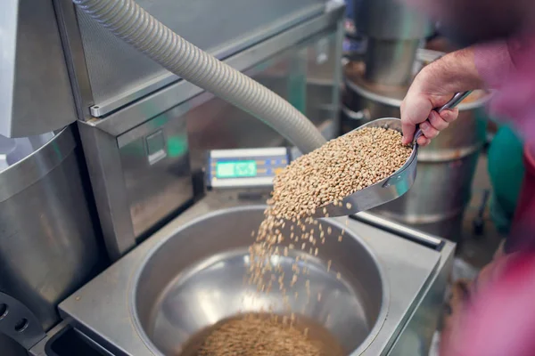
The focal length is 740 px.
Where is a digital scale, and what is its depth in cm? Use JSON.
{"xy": [245, 166], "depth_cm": 175.8}
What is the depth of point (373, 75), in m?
2.240
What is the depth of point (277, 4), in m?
1.806
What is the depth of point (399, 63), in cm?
217.1
